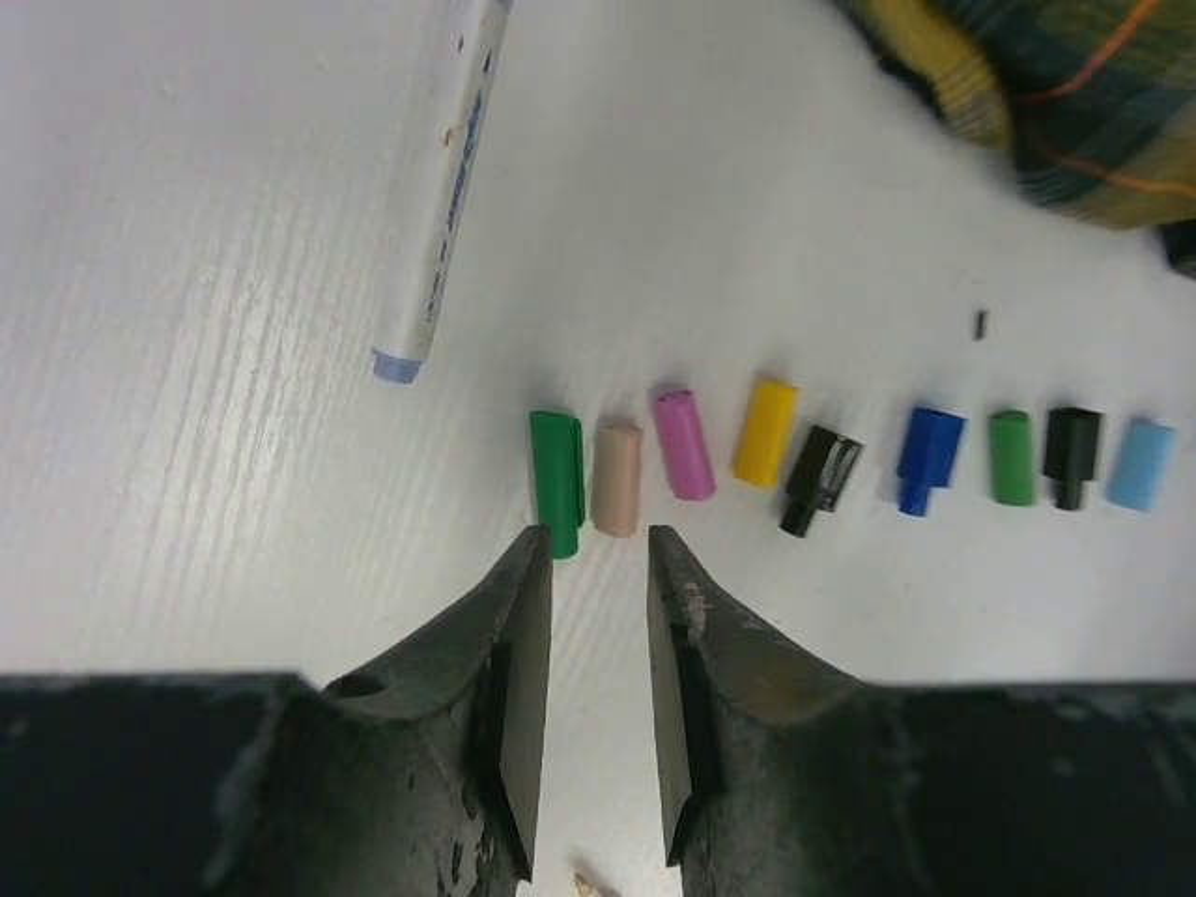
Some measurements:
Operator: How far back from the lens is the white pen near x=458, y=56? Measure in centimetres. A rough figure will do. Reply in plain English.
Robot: The white pen near x=458, y=56 has a depth from the camera of 17 cm.
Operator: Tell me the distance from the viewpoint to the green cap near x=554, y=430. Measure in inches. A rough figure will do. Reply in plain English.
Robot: The depth of the green cap near x=554, y=430 is 8 in.
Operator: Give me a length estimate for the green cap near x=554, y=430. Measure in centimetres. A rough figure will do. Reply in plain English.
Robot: The maximum extent of the green cap near x=554, y=430 is roughly 4 cm.
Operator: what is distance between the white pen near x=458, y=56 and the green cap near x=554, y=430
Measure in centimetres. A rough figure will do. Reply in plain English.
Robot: A string stretched from the white pen near x=458, y=56 to the green cap near x=554, y=430 would measure 9 cm.
